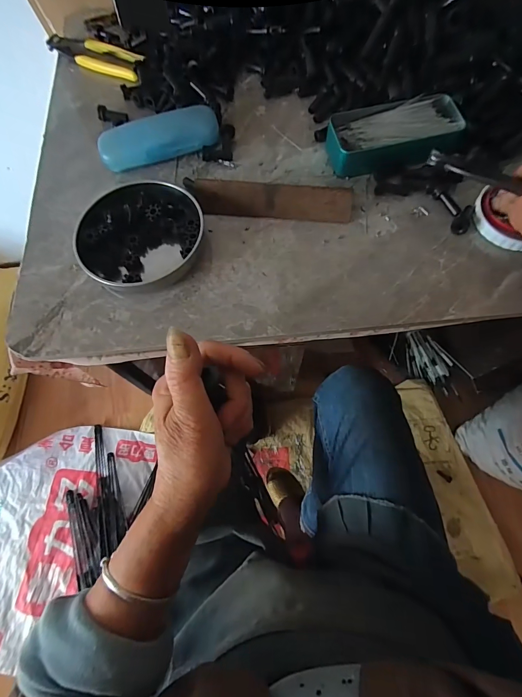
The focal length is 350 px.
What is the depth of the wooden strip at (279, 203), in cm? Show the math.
Edges: (188, 189), (353, 200)
Real span across the line of sight: about 19.1 cm
Apparent span = sqrt((353 - 188)^2 + (200 - 189)^2) = 165 px
Depth = focal length * real span / apparent span = 350 * 19.1 / 165 = 40.5 cm
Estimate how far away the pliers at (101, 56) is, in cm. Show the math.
Edges: (47, 39), (137, 70)
Real span across the line of sight: about 14.0 cm
Apparent span = sqrt((137 - 47)^2 + (70 - 39)^2) = 95 px
Depth = focal length * real span / apparent span = 350 * 14.0 / 95 = 51.6 cm
